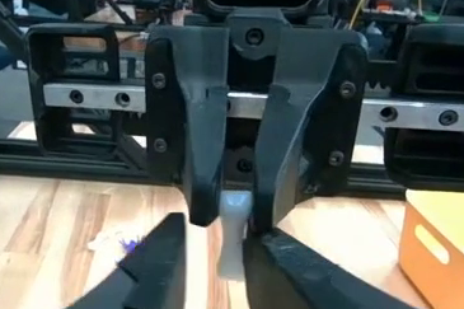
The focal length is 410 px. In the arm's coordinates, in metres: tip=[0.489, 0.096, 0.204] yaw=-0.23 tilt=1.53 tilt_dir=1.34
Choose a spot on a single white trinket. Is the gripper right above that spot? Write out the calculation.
Single white trinket: at (234, 206)
Where the gripper would land: (221, 236)
Error right in the image ≈ 0.002 m
Error up in the image ≈ -0.003 m
Image right, in the arm's axes = (cos(yaw), sin(yaw)) = (cos(-0.23), sin(-0.23)) = (0.974, -0.228)
Image up, in the arm's axes = (-sin(yaw), cos(yaw)) = (0.228, 0.974)
Move = error right · image right + error up · image up = 0.002 · (0.974, -0.228) + (-0.003) · (0.228, 0.974) = (0.001, -0.003) m
Target = tip + move = (0.489, 0.096) + (0.001, -0.003) = (0.490, 0.093) m
Distance to move = √(0.001² + (-0.003)²) = 0.003 m
Lined up (within 0.02 m)? 0.003 < 0.02, so yes
